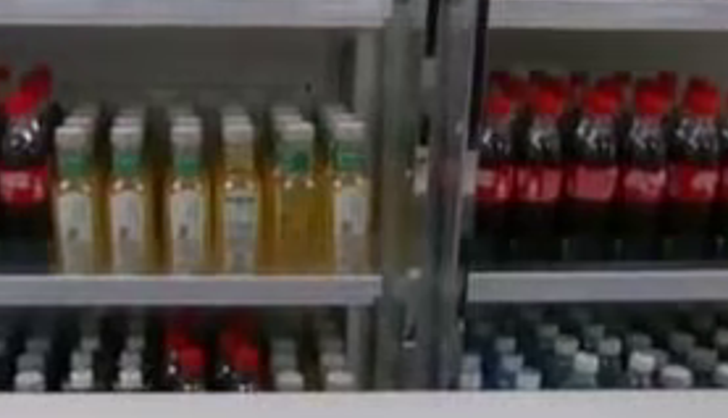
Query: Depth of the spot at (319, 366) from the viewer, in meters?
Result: 1.265
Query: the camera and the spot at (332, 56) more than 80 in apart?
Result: No.
